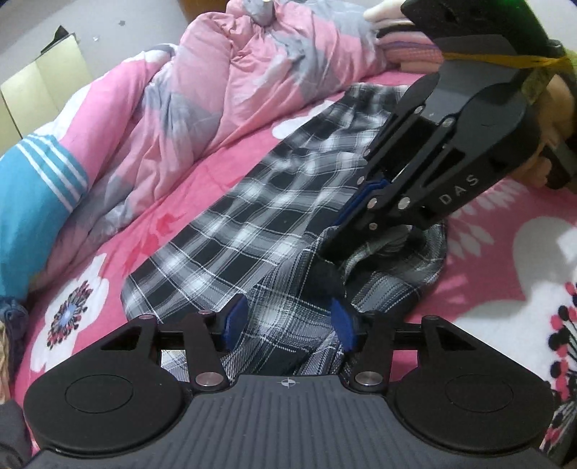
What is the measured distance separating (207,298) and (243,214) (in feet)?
0.393

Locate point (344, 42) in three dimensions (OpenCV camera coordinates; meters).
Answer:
(0.150, -0.526, 0.582)

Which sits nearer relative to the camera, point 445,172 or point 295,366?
point 445,172

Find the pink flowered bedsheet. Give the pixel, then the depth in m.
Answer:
[152,231], 0.399 m

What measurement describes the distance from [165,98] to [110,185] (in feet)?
0.716

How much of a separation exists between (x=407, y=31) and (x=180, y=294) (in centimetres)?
76.2

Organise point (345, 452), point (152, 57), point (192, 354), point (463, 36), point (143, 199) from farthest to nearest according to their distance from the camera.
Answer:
point (152, 57)
point (143, 199)
point (463, 36)
point (192, 354)
point (345, 452)

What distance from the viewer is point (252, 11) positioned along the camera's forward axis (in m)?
0.576

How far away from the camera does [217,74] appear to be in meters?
0.548

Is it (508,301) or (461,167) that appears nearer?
(461,167)

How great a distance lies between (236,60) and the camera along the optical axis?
2.003ft

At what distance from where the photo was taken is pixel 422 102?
0.144 metres

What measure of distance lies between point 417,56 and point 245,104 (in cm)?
48.3

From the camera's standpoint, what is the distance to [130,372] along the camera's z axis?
0.054 metres

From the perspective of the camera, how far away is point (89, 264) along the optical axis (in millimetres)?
407

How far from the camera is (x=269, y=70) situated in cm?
52.1

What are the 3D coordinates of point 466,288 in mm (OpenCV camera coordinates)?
(111, 32, 140)

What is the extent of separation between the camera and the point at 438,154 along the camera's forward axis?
0.115 m
